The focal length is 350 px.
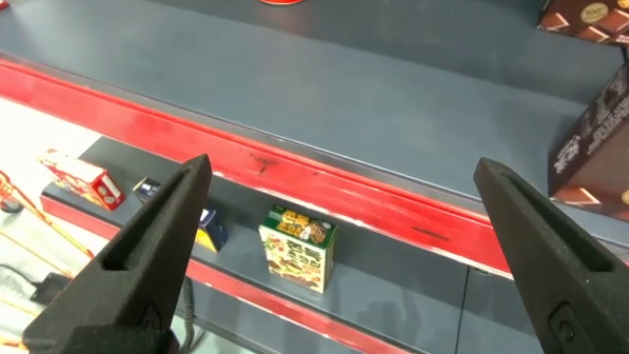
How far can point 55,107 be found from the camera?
33.9cm

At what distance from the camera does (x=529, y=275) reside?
0.09m

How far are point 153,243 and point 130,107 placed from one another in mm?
266

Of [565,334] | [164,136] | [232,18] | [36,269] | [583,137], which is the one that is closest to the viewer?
[565,334]

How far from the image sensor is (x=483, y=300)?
1.894 feet

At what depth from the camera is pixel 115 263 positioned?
0.08 m

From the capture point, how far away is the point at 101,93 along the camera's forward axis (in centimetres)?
31.7

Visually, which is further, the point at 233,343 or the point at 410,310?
the point at 233,343

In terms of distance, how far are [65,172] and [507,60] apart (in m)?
0.73

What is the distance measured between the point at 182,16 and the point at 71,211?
21.24 inches

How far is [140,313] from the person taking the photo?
7.4 cm

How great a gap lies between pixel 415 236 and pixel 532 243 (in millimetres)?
187

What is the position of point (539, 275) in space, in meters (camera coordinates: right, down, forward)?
(0.058, 0.025, 0.087)

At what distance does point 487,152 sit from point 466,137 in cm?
2.1

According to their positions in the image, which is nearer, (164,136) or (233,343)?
(164,136)

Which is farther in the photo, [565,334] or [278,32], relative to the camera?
[278,32]

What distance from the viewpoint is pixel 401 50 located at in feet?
1.17

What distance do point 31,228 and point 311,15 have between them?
152.9cm

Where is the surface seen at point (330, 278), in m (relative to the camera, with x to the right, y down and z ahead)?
(0.029, 0.180, 0.612)

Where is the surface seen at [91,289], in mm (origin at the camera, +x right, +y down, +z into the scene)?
(-46, 23, 71)

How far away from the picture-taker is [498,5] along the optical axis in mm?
407

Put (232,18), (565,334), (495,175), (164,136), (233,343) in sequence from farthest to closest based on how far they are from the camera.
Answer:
(233,343) > (232,18) > (164,136) > (495,175) > (565,334)

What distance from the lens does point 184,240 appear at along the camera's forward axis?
100 mm
